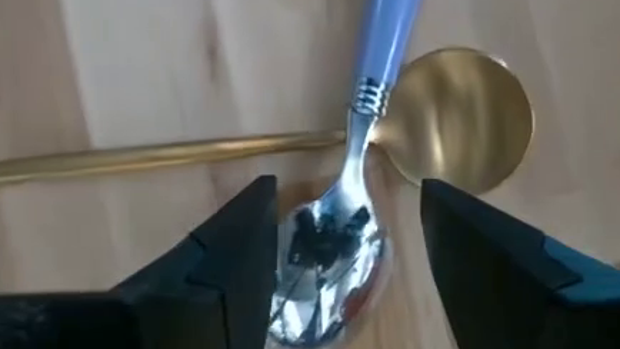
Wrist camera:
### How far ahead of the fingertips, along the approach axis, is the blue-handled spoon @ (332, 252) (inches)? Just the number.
0.3

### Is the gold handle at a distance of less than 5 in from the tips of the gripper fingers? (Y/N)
Y

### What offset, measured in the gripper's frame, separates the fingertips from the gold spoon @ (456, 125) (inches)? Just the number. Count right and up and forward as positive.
[1.1, 0.3, 1.0]

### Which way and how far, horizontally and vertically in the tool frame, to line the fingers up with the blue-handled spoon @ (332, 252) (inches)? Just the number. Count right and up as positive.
[-0.3, -0.9]

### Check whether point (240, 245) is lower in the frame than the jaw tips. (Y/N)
Y

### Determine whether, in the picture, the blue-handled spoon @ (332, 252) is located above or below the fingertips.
below

